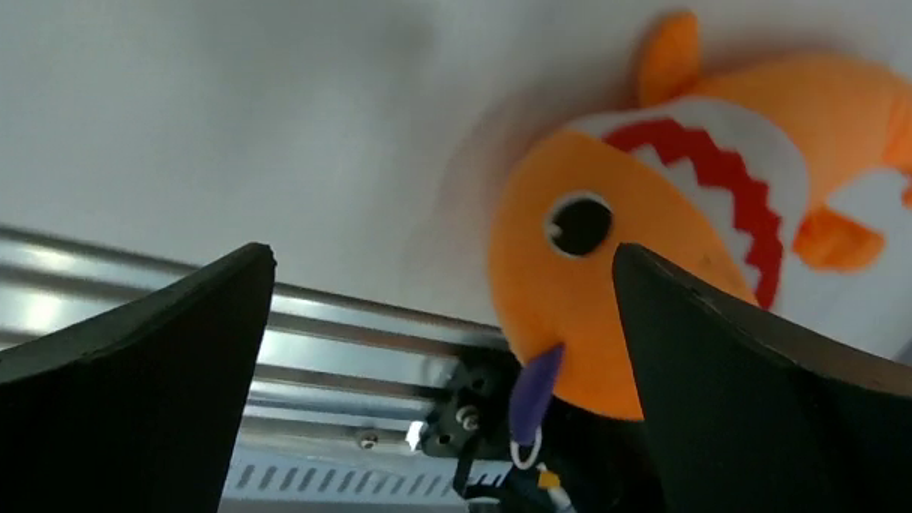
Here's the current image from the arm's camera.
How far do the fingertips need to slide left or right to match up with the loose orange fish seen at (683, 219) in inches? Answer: 3.2in right
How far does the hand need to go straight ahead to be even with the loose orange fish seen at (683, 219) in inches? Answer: about 1.4in
